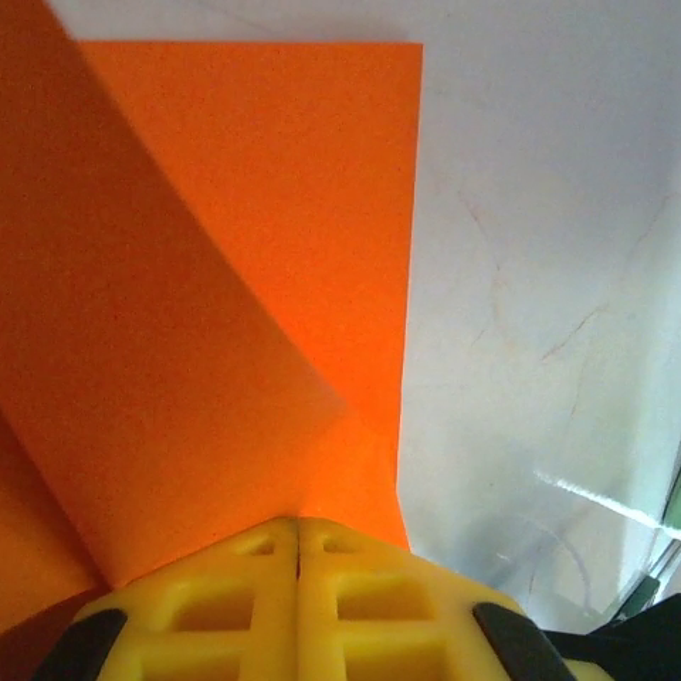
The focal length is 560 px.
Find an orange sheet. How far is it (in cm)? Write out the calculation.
Pixel: (190, 397)
Edges: (111, 582), (127, 50)
Size in the image = sqrt((127 - 111)**2 + (582 - 50)**2) = 532 px
Real size ~ 6.0 cm
Depth = focal length * real size / size in the image = 560 * 6.0 / 532 = 6.3 cm
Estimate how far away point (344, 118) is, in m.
0.07
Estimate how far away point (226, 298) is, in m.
0.07
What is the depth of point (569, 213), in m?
0.13
